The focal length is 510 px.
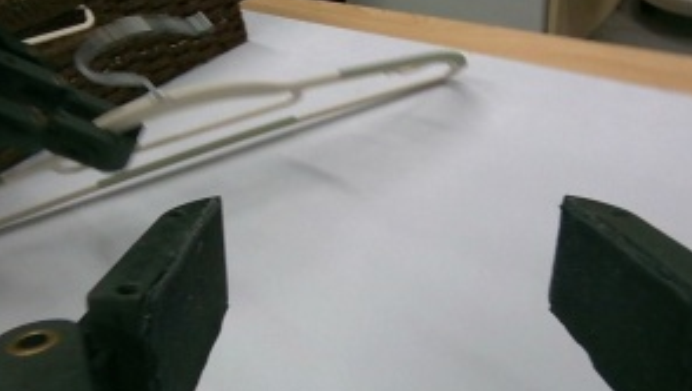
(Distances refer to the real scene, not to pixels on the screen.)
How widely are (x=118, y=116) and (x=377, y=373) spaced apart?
18.3 centimetres

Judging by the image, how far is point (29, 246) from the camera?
0.331 m

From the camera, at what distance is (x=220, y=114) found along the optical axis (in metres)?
0.427

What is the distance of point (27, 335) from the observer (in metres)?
0.067

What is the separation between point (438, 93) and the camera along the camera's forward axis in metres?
0.395

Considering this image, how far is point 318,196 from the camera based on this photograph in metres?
0.322

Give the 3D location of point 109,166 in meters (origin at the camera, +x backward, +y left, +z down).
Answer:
(-0.261, 0.121, -0.015)

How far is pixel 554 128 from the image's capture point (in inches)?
13.25

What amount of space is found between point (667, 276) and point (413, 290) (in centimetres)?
18.4

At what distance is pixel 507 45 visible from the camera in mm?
473

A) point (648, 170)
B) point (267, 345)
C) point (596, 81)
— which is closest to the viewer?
point (267, 345)

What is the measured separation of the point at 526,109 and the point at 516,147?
47 mm

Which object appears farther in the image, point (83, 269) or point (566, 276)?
point (83, 269)

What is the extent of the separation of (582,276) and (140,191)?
1.069 ft

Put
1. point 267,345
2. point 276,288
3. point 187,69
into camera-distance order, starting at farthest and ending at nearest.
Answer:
point 187,69 > point 276,288 > point 267,345

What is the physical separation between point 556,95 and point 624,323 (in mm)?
314

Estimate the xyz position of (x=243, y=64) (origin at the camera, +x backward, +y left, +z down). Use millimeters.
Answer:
(-494, 99, -126)

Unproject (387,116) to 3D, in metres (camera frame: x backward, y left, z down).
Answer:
(-0.380, -0.031, -0.059)

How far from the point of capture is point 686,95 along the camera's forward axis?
342 mm

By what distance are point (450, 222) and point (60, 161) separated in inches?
12.45

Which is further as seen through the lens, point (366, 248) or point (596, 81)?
point (596, 81)

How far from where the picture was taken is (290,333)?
247 millimetres

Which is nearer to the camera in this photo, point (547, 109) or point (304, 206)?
point (304, 206)
